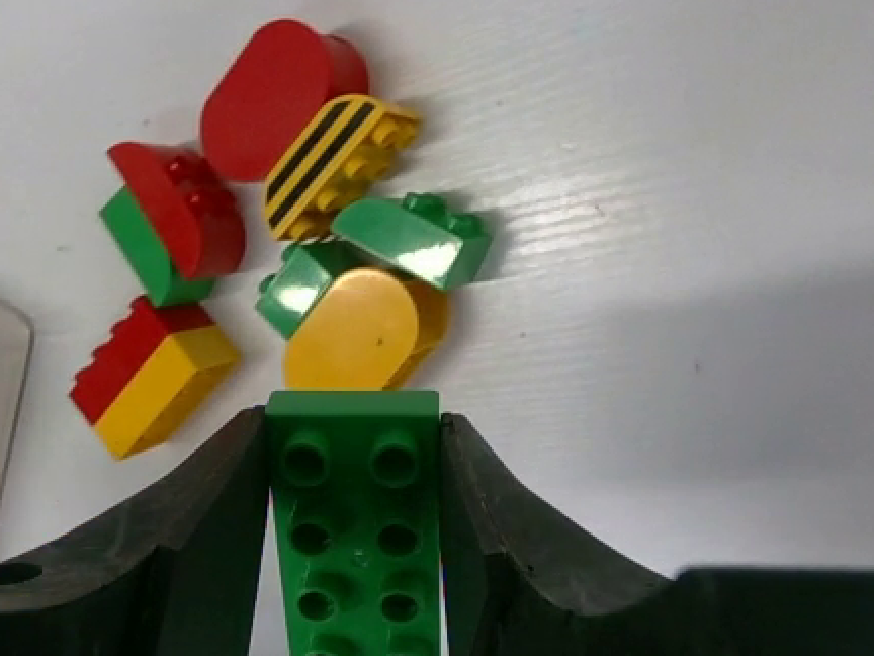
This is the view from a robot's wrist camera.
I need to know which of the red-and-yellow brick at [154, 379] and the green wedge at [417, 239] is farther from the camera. the red-and-yellow brick
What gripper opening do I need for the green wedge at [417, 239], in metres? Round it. approx. 0.03 metres
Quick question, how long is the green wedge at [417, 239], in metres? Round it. approx. 0.05 metres
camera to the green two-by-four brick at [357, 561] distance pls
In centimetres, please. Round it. approx. 15 centimetres
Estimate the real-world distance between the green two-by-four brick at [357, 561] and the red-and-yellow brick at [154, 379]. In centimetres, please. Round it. approx. 20 centimetres
